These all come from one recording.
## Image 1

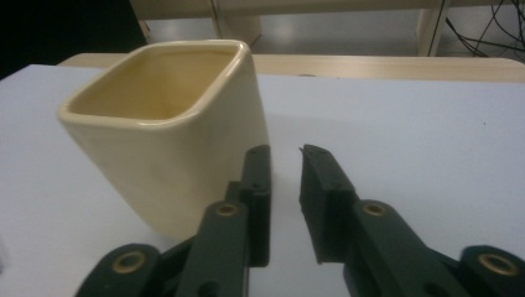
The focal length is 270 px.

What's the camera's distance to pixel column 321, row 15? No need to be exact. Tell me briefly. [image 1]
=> I'd say 227 centimetres.
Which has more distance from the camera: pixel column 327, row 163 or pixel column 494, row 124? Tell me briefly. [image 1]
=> Pixel column 494, row 124 is the more distant one.
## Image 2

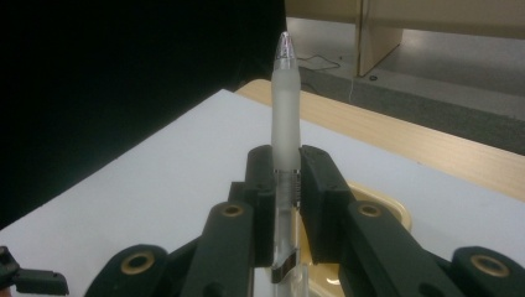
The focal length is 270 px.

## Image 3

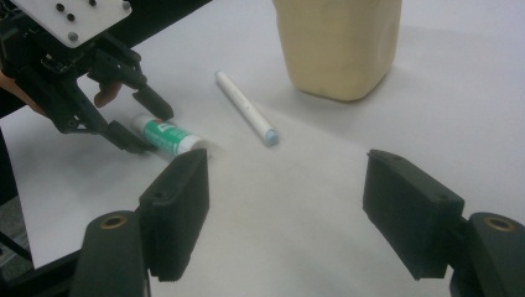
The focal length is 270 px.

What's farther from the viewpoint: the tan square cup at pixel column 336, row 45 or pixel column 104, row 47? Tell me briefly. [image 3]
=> I think pixel column 104, row 47.
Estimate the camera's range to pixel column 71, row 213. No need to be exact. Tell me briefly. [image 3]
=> Approximately 24 centimetres.
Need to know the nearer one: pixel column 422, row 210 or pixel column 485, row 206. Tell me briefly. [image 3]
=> Should be pixel column 422, row 210.
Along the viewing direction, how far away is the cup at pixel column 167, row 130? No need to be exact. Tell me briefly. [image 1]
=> 11 centimetres.
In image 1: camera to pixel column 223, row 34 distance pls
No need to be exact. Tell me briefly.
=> Looks like 168 centimetres.
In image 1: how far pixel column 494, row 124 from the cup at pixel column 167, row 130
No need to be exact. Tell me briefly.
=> Approximately 26 centimetres.
